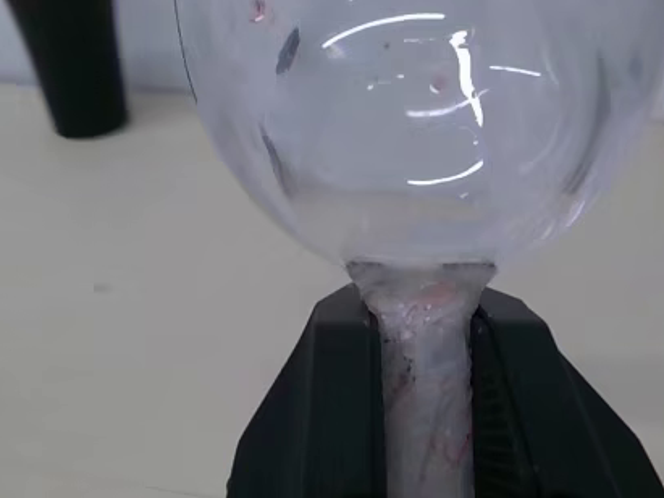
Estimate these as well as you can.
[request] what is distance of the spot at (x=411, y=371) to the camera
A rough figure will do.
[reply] about 8 cm
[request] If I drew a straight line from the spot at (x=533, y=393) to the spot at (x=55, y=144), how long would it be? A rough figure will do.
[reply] about 53 cm
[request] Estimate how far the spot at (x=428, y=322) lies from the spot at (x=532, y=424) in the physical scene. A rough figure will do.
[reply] about 2 cm
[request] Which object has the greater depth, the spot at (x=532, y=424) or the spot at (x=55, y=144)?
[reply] the spot at (x=55, y=144)
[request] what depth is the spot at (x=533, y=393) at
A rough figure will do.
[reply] about 7 cm
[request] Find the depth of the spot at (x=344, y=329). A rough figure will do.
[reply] about 8 cm
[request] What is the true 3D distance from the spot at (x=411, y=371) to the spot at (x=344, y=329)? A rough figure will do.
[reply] about 1 cm
